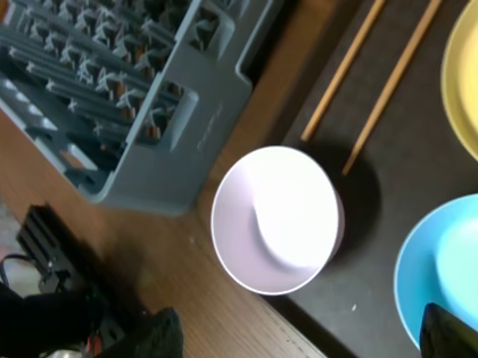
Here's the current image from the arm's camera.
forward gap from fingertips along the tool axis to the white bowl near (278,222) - 23.2 centimetres
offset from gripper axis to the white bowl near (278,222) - 1.6 centimetres to the left, 8.7 centimetres down
